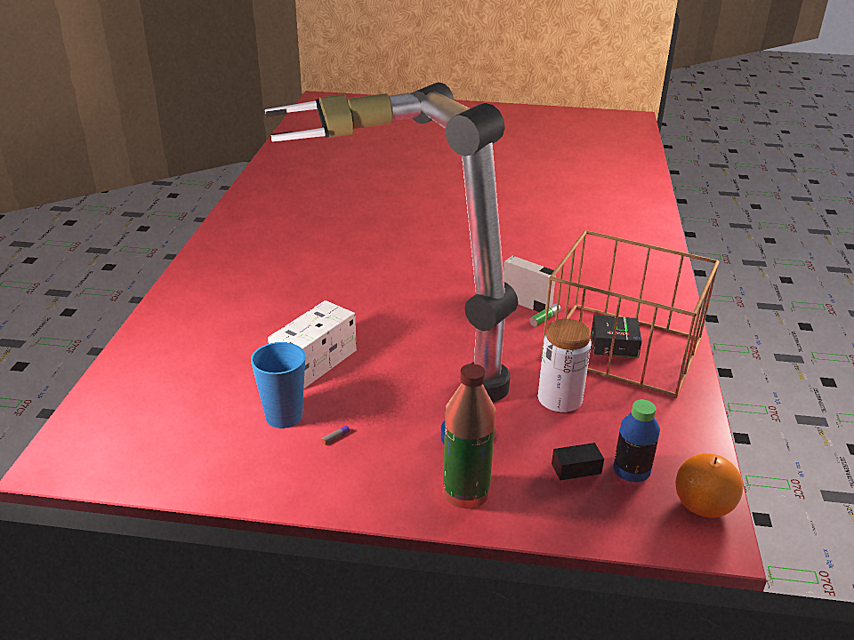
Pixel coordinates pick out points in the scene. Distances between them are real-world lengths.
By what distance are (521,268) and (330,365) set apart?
385 mm

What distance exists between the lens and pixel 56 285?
9.286 ft

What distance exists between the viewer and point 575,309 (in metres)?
1.535

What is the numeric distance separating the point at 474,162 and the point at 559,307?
1.507 ft

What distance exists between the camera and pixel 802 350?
8.470 feet

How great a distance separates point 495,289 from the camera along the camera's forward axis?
1.219 meters

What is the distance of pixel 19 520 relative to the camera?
0.736m

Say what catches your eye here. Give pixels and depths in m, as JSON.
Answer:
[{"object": "cup", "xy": [280, 386], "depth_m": 1.201}, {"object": "block", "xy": [577, 461], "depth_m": 1.164}]

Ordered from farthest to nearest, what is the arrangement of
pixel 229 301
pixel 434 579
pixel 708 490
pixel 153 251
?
pixel 153 251
pixel 229 301
pixel 708 490
pixel 434 579

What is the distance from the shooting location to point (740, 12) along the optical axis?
4.955m

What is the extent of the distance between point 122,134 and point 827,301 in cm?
266.4

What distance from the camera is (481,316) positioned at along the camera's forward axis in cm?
123.2

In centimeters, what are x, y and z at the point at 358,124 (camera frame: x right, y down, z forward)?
(-11.1, -32.0, 139.9)

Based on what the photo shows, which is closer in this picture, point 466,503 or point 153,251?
point 466,503

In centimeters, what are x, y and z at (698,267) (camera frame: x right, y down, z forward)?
(95.2, -18.5, 299.5)

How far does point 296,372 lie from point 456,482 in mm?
277

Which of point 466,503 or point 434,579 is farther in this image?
point 466,503

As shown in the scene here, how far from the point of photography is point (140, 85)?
3.310 m
